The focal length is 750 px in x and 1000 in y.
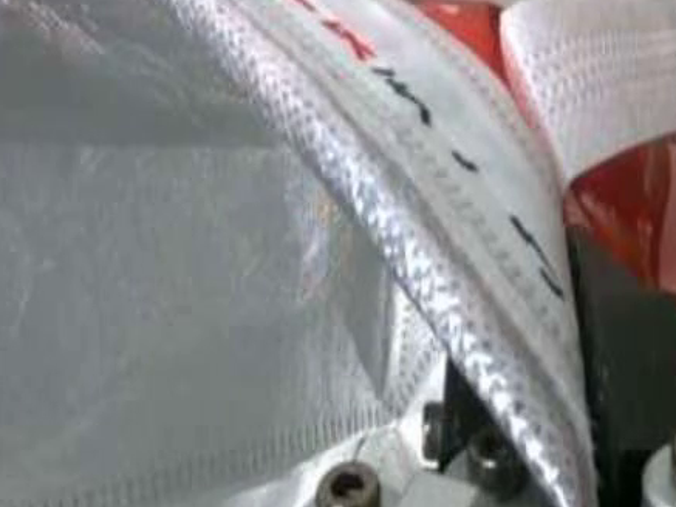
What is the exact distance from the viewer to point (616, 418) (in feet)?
0.310

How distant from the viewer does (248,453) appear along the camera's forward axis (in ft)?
0.690

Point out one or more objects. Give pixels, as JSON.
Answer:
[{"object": "strap", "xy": [625, 70]}]

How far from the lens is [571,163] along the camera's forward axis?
0.138 m

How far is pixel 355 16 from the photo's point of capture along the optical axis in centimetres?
12.6

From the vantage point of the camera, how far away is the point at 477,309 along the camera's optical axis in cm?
9.3

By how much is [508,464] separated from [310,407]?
0.119 meters

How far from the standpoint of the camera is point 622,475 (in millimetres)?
91

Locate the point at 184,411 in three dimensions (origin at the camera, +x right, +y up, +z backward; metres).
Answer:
(-0.038, -0.031, -0.210)

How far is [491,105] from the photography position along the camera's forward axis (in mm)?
125

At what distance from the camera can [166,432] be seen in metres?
0.210

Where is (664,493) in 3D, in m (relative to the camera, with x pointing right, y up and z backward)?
(0.039, -0.022, -0.084)
